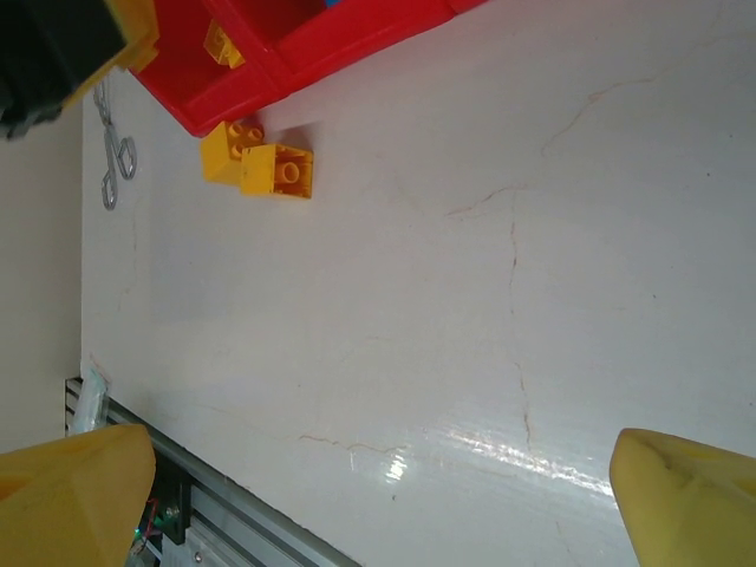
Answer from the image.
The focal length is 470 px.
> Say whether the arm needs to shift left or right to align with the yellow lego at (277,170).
left
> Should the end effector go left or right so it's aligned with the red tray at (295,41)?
left
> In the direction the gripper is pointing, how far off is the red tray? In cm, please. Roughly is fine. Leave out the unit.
22
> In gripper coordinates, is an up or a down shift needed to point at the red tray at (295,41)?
up
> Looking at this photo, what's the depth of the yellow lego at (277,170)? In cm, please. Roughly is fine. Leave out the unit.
30
